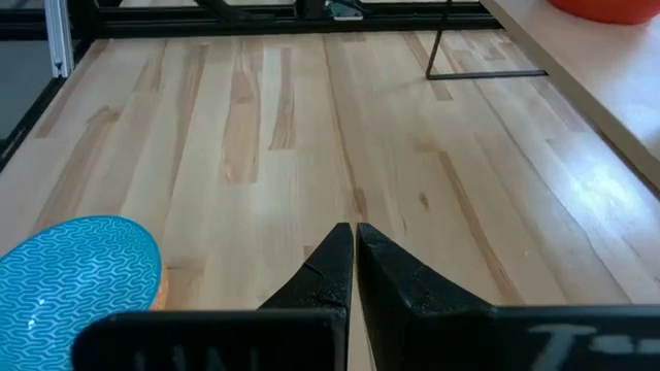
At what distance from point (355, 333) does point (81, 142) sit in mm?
371

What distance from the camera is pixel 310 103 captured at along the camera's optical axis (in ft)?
1.47

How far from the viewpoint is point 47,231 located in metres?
0.25

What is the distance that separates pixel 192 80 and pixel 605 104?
1.528 ft

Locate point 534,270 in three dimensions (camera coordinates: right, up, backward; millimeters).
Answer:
(184, -75, -295)

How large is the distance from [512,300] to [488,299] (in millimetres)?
20

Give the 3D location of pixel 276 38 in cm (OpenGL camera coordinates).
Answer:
(-8.5, 24.6, -56.1)

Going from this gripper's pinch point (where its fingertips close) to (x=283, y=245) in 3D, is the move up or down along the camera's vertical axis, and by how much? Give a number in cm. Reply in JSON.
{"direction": "down", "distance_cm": 3.6}

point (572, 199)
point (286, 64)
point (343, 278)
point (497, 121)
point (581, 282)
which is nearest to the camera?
point (343, 278)

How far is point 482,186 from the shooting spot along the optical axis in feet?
1.18

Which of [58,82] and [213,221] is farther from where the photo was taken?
[58,82]

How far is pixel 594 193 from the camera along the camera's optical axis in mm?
357

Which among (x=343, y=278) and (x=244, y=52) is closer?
(x=343, y=278)

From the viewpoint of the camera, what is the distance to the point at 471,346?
0.04m

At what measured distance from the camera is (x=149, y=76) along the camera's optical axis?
479 millimetres

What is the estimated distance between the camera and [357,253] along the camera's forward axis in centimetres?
9.3

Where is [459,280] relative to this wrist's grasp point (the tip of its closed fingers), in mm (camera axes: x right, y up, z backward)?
(103, -63, -178)

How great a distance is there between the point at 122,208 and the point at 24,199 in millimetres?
101

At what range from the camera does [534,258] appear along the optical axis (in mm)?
303

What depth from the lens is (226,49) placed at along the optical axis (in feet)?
1.75

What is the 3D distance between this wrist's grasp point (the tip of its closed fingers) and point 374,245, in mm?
23

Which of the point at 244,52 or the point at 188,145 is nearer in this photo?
the point at 188,145

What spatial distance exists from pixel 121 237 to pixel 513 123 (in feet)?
1.49

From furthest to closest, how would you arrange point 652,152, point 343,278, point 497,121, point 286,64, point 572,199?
point 286,64, point 497,121, point 572,199, point 652,152, point 343,278

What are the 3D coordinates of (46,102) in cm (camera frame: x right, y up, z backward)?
(-36.6, 10.8, -43.3)

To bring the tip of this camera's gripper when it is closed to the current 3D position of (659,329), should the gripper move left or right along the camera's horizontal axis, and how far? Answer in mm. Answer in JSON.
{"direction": "right", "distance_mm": 26}

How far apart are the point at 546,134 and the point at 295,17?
43.0 cm
